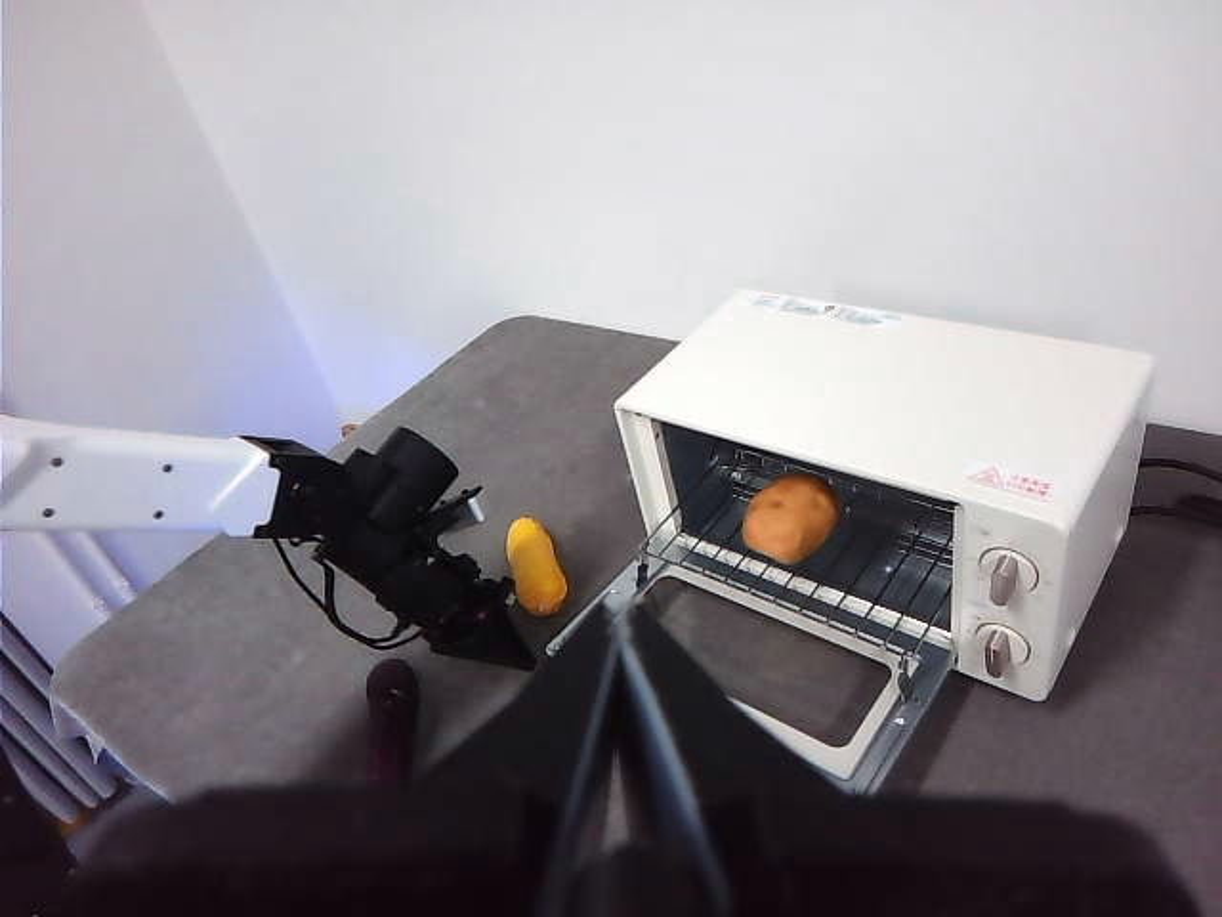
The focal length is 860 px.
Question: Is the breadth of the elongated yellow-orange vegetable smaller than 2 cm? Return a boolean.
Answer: false

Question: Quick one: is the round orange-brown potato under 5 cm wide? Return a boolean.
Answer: false

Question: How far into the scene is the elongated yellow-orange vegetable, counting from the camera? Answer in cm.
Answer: about 81.6 cm

